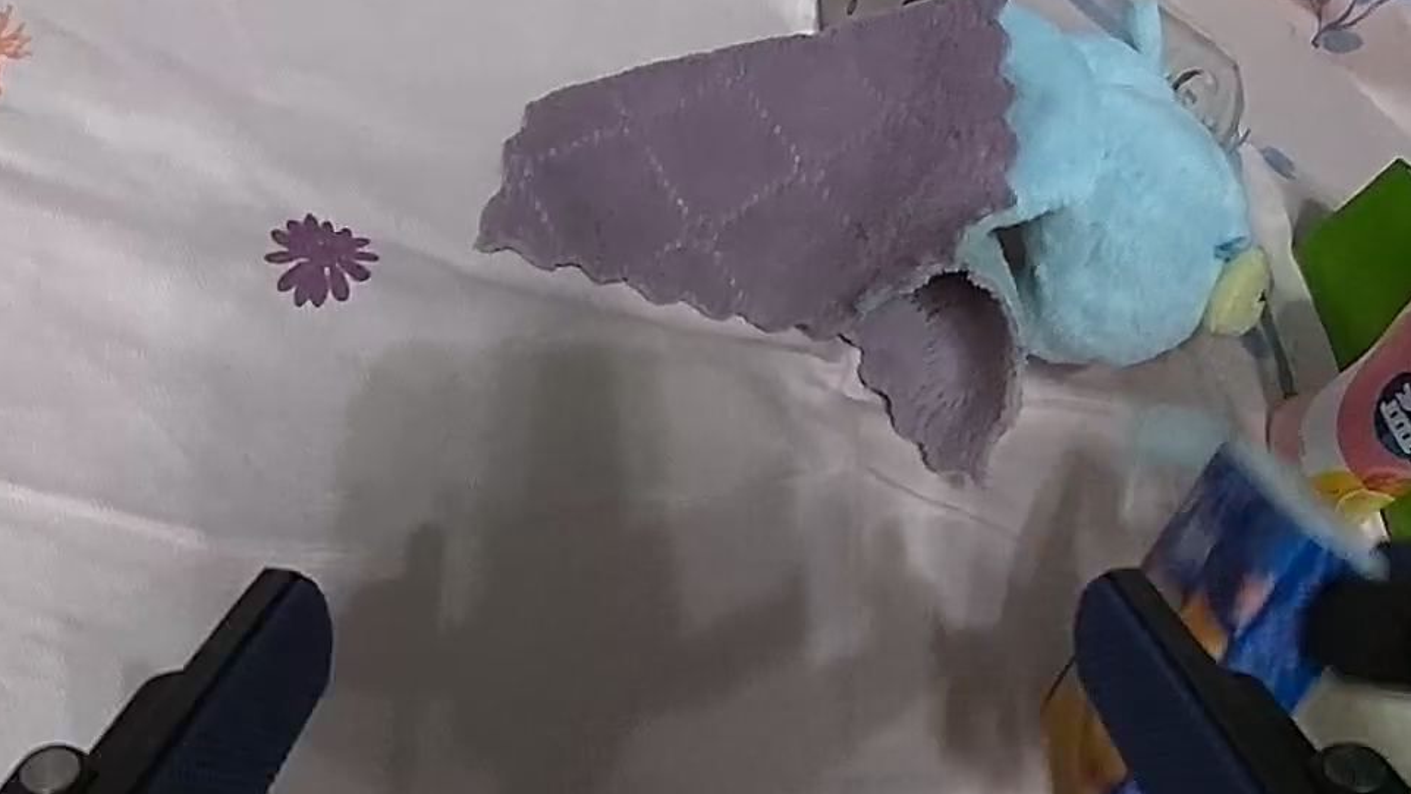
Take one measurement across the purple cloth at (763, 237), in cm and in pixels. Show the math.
True size ≈ 11.0 cm
Opposite edges: (478, 243), (964, 233)
Size in pixels = √((964 - 478)² + (243 - 233)²) = 486 px
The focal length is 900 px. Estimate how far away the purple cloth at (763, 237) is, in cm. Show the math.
Depth = focal length × true size / size in pixels = 900 × 11.0 / 486 = 20.4 cm
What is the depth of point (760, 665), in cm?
17.4
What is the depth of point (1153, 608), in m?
0.095
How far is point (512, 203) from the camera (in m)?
0.206
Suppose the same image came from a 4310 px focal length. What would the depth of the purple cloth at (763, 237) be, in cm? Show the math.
Depth = focal length × true size / size in pixels = 4310 × 11.0 / 486 = 97.6 cm
